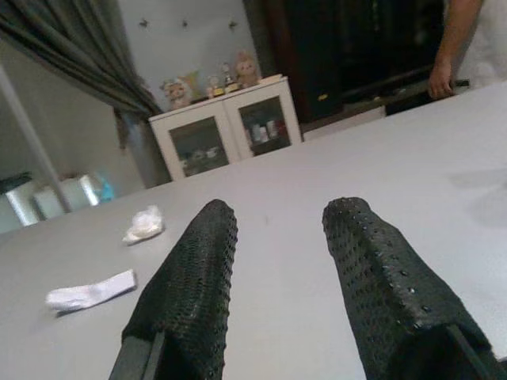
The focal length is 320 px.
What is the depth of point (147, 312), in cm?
6.0
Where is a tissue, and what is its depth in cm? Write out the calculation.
Position in the image: (143, 225)
Edges: (123, 236), (162, 216)
Span in pixels = sqrt((162 - 123)^2 + (236 - 216)^2) = 44 px
Physical span ≈ 6.5 cm
Depth = focal length * physical span / span in pixels = 320 * 6.5 / 44 = 47.3 cm
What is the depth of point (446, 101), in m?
0.769
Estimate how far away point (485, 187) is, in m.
0.361
